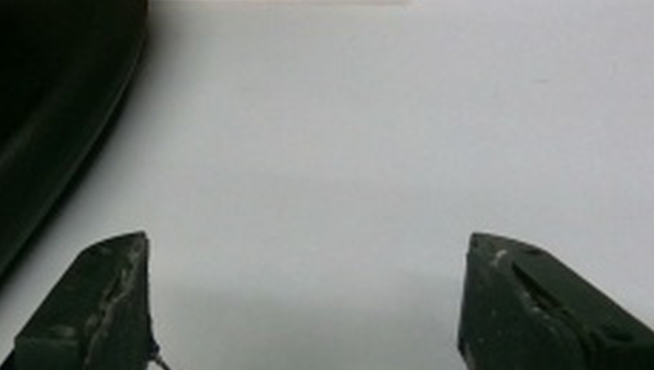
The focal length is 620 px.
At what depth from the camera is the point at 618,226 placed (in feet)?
0.463

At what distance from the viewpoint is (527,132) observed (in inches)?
6.30

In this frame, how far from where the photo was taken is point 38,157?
0.151 metres

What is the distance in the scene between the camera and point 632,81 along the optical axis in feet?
0.543

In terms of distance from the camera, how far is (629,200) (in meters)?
0.145

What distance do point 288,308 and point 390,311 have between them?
0.023 meters

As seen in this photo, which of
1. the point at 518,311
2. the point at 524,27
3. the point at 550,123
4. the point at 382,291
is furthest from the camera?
the point at 524,27

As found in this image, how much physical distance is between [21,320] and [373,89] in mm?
111

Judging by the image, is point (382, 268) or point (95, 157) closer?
point (382, 268)

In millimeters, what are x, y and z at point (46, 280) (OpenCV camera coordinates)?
(-72, 24, 150)

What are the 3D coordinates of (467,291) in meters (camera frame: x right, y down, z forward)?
(0.022, 0.017, 0.100)

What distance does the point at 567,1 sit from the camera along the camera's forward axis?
18.7 cm

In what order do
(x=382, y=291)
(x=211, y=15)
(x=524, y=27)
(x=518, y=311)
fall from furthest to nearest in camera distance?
1. (x=211, y=15)
2. (x=524, y=27)
3. (x=382, y=291)
4. (x=518, y=311)

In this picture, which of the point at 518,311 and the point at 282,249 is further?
the point at 282,249

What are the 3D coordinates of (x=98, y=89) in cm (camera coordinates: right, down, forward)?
(-6.3, -2.6, 16.5)

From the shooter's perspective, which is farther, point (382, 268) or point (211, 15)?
point (211, 15)

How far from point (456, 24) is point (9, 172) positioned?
129mm

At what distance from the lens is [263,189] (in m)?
0.159

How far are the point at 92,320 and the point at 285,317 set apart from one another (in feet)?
0.229

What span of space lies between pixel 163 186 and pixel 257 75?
1.78 inches

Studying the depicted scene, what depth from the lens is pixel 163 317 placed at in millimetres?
140

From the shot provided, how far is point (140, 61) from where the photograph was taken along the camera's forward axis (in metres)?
0.196

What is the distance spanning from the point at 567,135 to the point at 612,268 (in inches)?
1.46
